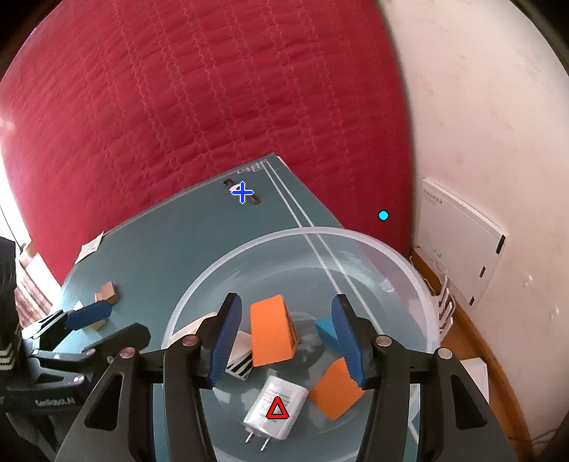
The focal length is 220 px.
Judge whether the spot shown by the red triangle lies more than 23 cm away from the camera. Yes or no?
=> no
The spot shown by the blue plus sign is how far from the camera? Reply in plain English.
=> Approximately 42.2 cm.
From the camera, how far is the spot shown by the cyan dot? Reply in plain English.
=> The camera is 79.3 cm from the spot shown by the cyan dot.
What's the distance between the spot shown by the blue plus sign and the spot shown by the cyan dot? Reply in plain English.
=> They're about 59.8 cm apart.
